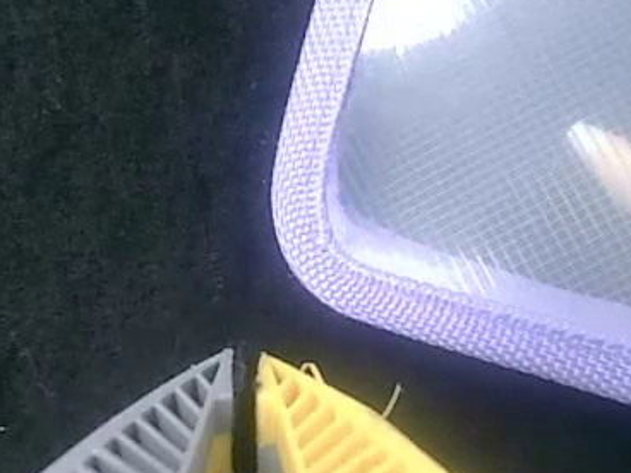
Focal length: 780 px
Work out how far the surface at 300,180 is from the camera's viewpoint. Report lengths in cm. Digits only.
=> 15.2
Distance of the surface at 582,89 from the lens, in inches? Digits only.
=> 6.0
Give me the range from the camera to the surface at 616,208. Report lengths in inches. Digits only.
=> 5.8
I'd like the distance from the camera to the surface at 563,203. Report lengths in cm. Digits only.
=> 14.9
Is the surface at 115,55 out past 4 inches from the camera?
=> Yes.
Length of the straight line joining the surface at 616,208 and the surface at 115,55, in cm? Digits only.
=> 10.3
